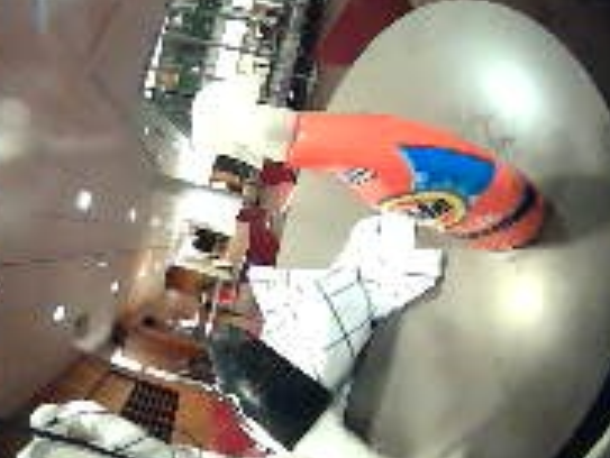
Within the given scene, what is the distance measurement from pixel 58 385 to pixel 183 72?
20.323 ft

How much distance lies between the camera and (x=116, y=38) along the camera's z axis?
2.334 metres

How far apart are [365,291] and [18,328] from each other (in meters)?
3.597

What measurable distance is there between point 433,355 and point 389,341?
0.079m

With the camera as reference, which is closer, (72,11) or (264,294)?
(264,294)

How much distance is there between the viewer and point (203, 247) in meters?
5.746

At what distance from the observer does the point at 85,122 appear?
2.290 meters

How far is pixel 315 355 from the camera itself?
32.0 cm

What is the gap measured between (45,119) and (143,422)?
13.547 feet

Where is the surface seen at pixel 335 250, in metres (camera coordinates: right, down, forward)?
(0.065, 0.045, 0.558)

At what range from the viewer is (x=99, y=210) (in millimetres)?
3108

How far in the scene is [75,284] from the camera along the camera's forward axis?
2757mm

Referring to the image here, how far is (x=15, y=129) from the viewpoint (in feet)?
4.012

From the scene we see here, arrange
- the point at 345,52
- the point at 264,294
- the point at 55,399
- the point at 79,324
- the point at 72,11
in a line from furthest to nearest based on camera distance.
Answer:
1. the point at 79,324
2. the point at 55,399
3. the point at 72,11
4. the point at 345,52
5. the point at 264,294

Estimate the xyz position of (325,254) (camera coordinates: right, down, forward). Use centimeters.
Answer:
(4.7, 5.7, 60.4)

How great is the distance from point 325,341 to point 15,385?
3966 millimetres

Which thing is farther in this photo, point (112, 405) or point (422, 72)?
point (112, 405)

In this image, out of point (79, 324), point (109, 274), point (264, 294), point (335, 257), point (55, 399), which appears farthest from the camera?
point (109, 274)

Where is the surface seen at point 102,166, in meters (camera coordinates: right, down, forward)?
(-2.910, -0.937, 2.935)

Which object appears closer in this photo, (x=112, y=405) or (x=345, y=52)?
(x=345, y=52)

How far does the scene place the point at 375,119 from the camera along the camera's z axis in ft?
0.455

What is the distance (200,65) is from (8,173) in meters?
4.267

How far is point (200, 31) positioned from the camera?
406.6 centimetres
